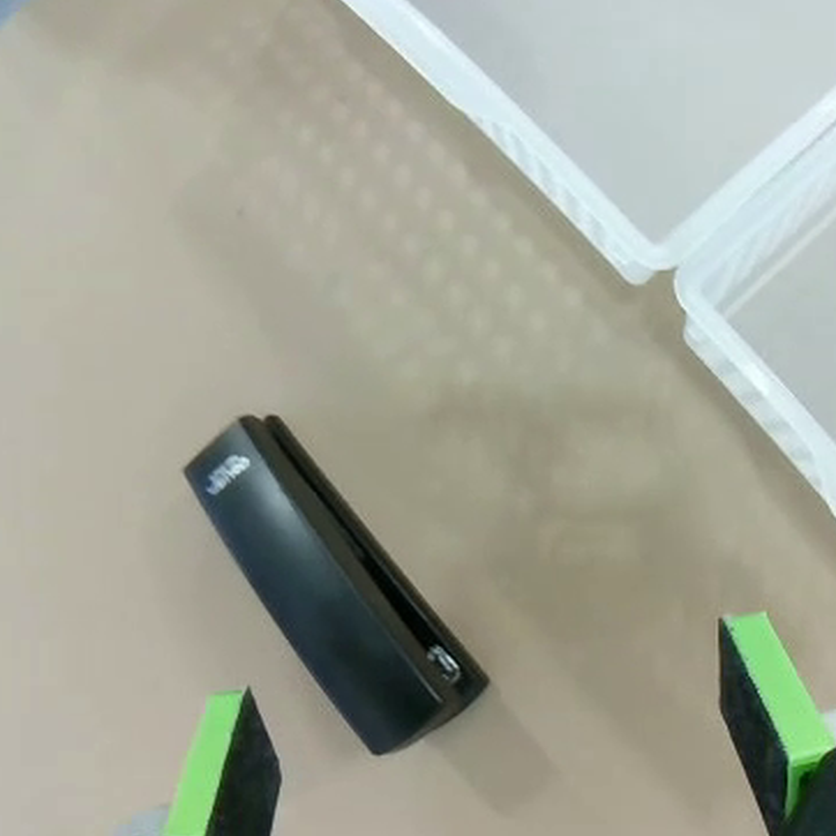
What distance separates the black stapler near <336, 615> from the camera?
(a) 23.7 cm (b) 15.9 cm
(a) 23.7 cm
